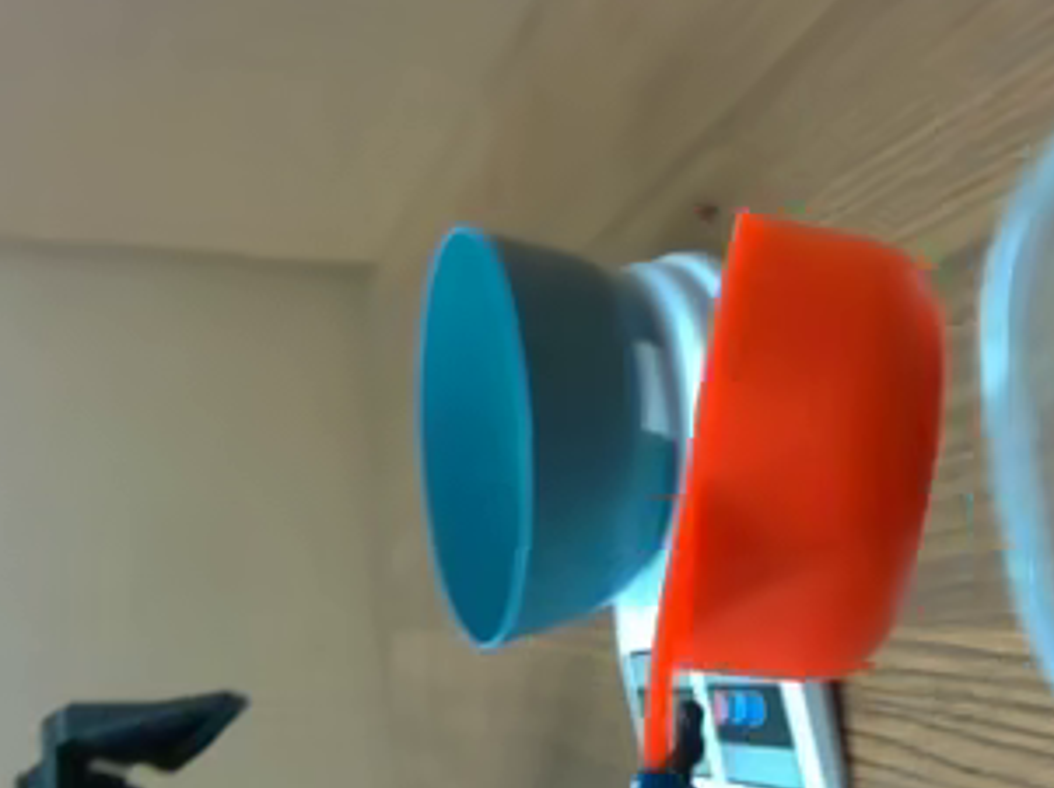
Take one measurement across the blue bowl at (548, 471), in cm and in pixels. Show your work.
Actual span ≈ 13.8 cm
Edge pixels: (548, 250), (548, 628)
Span in pixels = 628 − 250 = 378 px
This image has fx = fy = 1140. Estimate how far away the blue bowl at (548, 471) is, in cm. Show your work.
Distance from the camera = focal length × actual span / span in pixels = 1140 × 13.8 / 378 = 41.6 cm
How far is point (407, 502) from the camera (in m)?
1.055
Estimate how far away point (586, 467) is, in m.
0.393
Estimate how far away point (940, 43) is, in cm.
33.9
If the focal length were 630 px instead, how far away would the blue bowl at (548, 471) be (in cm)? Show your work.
Distance from the camera = focal length × actual span / span in pixels = 630 × 13.8 / 378 = 23.0 cm
